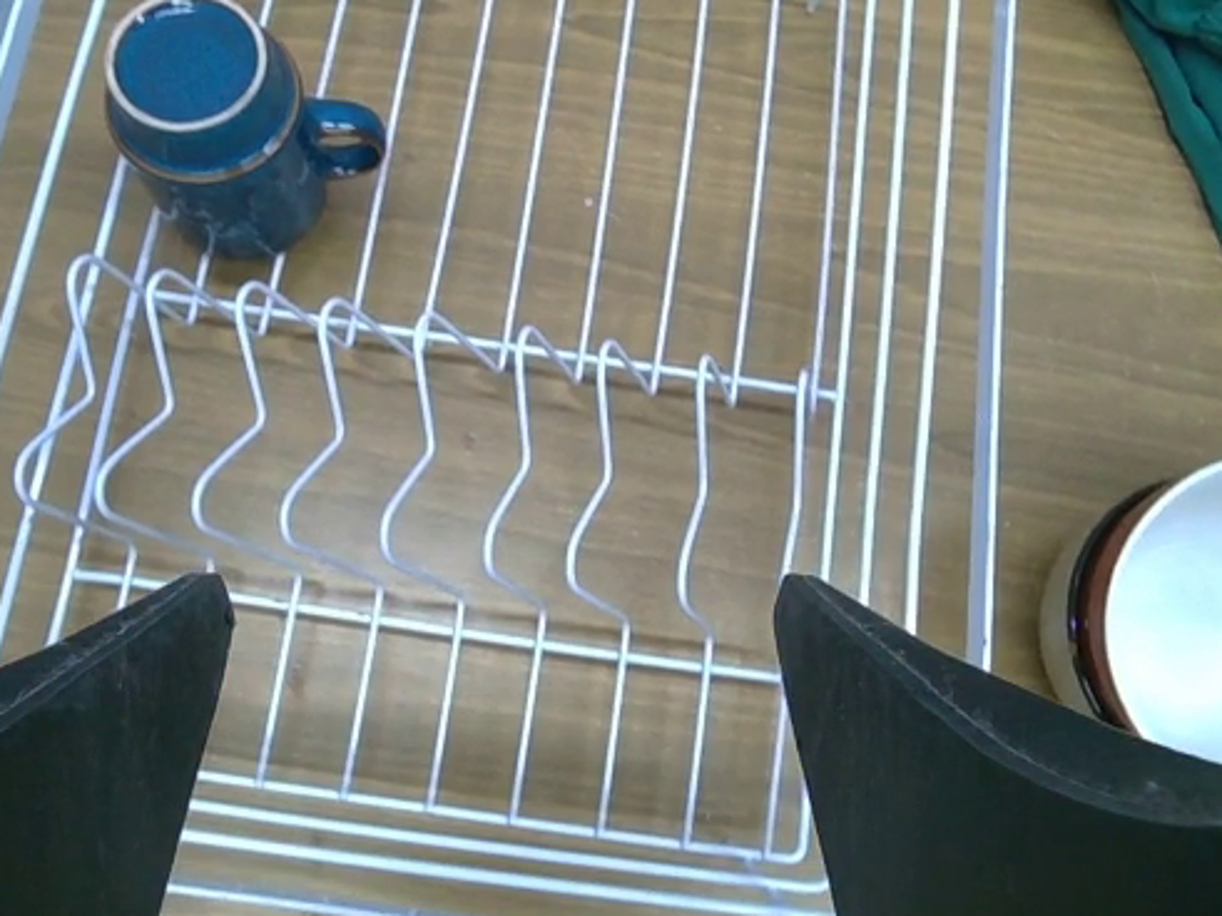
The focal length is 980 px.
At full length, the dark-blue mug measures close to 9.3 centimeters.
Width-wise, the dark-blue mug comes in at 6.3 centimeters.
